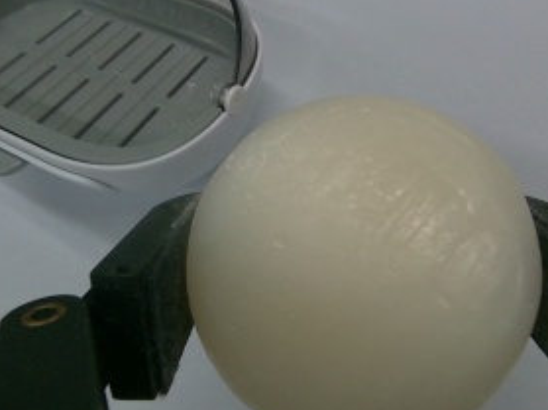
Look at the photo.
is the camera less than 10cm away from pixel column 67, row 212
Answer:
no
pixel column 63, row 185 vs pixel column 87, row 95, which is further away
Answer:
The more distant is pixel column 63, row 185.
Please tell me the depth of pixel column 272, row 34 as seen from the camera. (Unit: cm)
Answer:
20.3cm from the camera.
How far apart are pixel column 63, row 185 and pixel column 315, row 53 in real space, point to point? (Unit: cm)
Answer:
approx 12.7cm
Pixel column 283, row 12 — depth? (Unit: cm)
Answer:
Somewhere near 20.6cm.
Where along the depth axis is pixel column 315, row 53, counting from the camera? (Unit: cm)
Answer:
That's 19.4cm.
